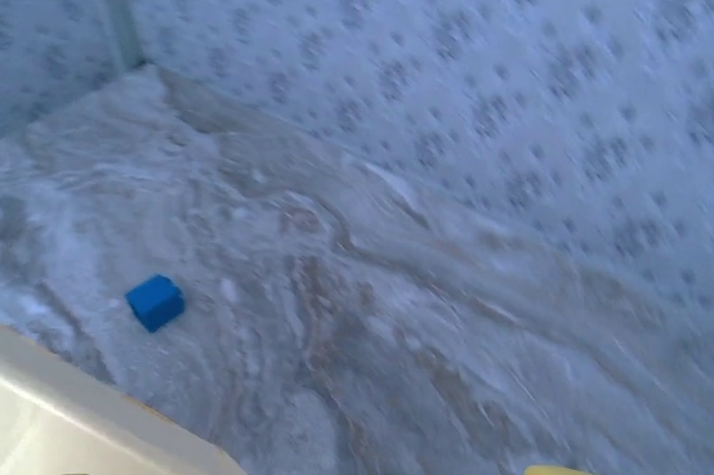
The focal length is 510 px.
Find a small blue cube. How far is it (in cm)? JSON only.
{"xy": [155, 303], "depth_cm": 45.8}
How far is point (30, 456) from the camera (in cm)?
11.9
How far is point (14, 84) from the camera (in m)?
0.73
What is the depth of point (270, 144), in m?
0.66
